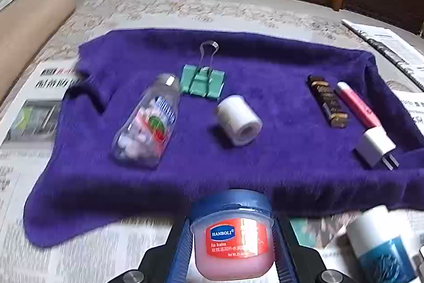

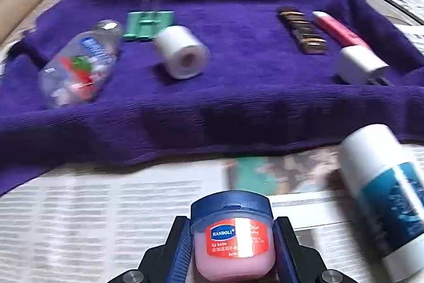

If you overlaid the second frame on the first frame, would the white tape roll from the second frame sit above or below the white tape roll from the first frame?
above
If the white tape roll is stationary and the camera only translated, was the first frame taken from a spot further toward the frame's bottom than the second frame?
no
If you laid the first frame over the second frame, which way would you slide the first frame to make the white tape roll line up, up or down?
up
